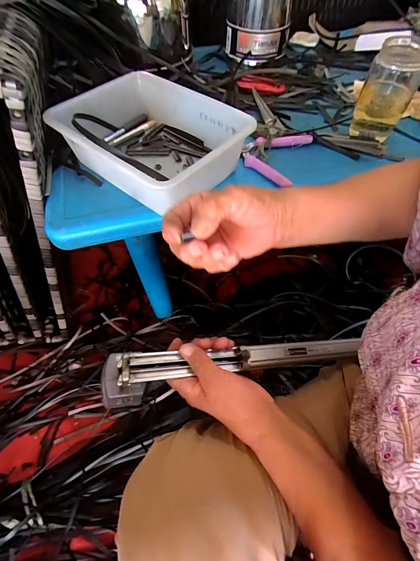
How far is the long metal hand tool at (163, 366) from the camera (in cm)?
34.0
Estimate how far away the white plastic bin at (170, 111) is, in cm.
43.3
